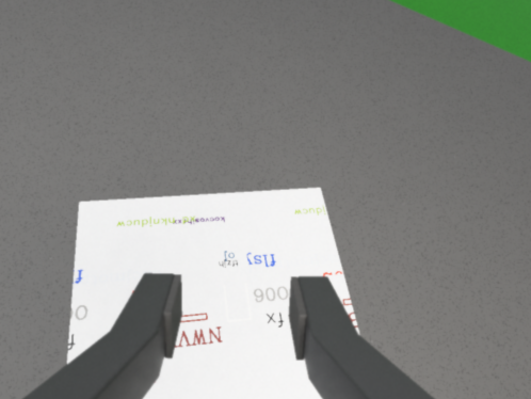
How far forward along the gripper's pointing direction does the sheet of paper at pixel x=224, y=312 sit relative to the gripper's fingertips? 7.0 inches
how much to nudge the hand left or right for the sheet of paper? left by 0.5 inches
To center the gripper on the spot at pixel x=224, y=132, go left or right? left
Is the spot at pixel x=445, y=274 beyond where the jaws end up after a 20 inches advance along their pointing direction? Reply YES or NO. NO
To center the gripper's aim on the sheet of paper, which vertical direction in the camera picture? down
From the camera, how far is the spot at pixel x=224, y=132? 16.9 inches
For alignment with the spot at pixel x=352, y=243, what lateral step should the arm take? right by 3.8 inches
